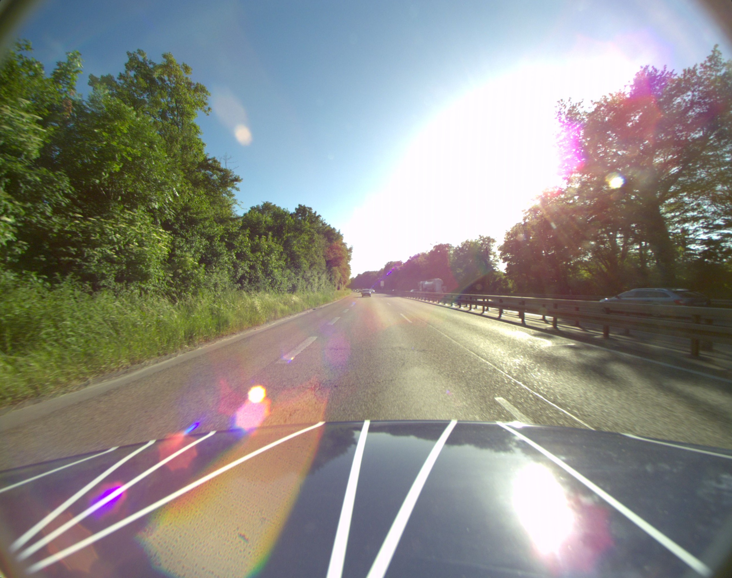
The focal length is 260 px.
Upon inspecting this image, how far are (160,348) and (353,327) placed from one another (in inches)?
253

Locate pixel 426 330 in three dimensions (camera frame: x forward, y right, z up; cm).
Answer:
(983, 225, -147)

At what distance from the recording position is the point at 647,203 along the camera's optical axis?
74.9 ft

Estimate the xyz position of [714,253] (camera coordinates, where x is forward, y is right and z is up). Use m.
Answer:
(16.88, 22.79, 2.53)

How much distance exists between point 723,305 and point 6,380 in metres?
21.6

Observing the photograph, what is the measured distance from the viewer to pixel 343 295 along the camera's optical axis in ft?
161

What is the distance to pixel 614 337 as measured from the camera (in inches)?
336

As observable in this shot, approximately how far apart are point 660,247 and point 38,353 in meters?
35.9

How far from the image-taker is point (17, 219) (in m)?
6.32

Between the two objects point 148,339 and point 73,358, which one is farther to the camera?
point 148,339

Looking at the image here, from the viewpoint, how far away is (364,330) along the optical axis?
9.90 meters

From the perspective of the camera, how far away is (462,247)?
5871 centimetres

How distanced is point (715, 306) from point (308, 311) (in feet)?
70.3

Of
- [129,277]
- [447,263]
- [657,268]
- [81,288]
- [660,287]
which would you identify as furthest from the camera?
[447,263]

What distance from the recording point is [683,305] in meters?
12.2

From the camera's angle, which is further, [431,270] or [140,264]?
[431,270]

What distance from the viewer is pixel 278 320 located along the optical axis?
13534mm

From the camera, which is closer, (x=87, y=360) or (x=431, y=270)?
(x=87, y=360)

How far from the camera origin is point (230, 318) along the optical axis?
29.7ft

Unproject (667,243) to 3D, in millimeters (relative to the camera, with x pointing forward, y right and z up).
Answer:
(19166, 22352, 3601)

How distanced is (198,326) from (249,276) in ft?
36.6

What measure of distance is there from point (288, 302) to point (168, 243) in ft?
26.8

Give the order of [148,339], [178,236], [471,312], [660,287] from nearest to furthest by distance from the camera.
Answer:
[148,339], [178,236], [471,312], [660,287]
